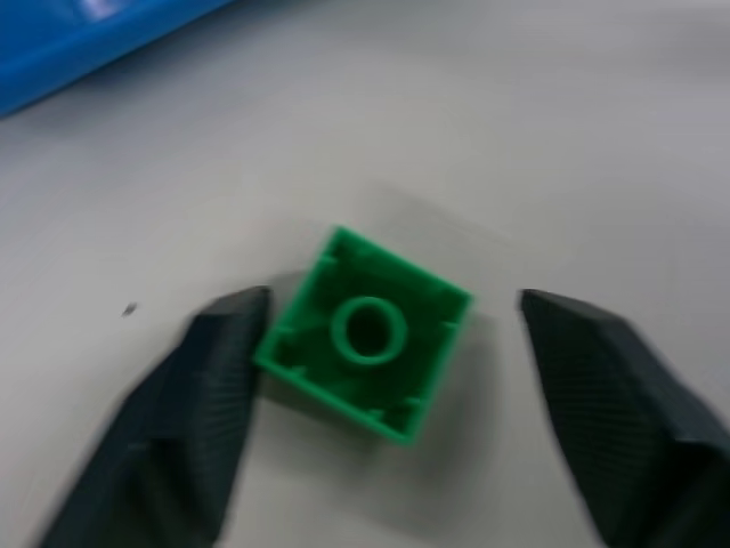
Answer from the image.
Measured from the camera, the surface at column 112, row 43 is 104 millimeters away.
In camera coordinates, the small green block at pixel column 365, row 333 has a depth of 99 millimeters.
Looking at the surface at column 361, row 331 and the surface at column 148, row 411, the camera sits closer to the surface at column 148, row 411.
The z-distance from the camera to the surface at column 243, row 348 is 80 millimeters.
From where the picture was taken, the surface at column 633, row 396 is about 65 millimeters away.
